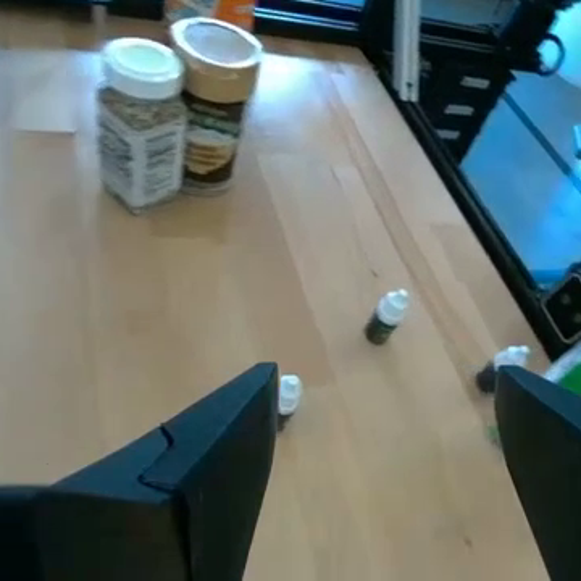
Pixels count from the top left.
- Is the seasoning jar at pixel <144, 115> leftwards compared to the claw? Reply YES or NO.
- YES.
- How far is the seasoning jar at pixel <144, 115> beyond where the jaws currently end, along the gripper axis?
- 9.4in more.
